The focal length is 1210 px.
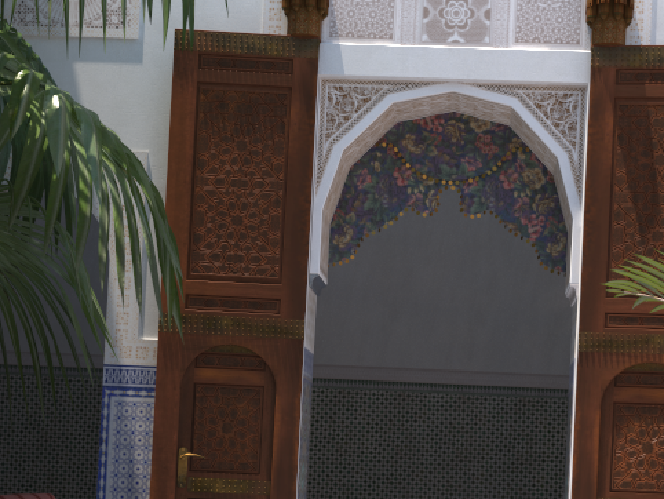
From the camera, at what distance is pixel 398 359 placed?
7.59 m

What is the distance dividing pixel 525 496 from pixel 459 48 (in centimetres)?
334

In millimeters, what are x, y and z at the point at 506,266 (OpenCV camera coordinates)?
(1096, 107, 7628)

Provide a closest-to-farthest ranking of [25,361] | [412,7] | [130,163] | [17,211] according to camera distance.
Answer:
[130,163] < [17,211] < [412,7] < [25,361]

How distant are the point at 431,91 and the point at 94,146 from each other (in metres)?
1.85

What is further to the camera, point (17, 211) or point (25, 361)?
point (25, 361)

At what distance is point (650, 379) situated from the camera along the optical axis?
460 cm

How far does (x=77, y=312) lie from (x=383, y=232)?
202cm

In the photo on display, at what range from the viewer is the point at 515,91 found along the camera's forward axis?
4.98m

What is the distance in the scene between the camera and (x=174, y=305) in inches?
160

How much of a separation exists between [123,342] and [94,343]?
2964 millimetres

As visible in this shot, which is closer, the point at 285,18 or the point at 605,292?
the point at 605,292

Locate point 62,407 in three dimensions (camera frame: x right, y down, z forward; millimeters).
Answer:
(-1721, 1011, 7787)

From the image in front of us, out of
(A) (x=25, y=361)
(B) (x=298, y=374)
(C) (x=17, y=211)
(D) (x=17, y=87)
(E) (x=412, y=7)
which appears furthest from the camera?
(A) (x=25, y=361)

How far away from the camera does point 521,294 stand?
7.59m

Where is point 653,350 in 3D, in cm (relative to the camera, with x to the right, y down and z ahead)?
(124, 38, 461)

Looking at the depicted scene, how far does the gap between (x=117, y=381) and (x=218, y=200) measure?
832 millimetres

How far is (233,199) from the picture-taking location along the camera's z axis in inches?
194

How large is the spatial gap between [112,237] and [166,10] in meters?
1.53

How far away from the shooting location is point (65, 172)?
4338 millimetres

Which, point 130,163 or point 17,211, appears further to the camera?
point 17,211

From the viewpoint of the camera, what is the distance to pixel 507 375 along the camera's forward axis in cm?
749

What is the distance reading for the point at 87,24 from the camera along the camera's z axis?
524 centimetres
